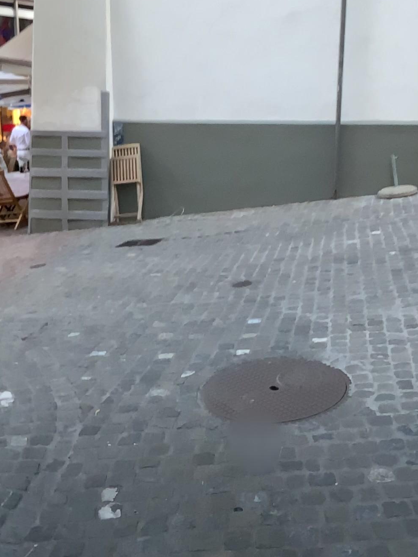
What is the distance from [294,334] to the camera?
389 centimetres

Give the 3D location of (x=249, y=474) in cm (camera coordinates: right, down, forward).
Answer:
(15, 71, 254)

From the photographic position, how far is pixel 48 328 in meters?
4.47

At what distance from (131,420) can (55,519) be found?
715 mm

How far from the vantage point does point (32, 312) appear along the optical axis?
4886 millimetres

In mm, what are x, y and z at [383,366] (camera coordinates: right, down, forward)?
(845, 425, 3311)

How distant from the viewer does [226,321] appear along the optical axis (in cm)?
425

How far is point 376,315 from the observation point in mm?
3995

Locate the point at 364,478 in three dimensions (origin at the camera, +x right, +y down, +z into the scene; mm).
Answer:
(546, 699, 2436)

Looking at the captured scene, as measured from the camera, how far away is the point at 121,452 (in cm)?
279

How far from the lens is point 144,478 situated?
8.52 feet

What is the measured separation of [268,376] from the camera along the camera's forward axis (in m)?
3.39

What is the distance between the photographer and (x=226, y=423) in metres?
2.95
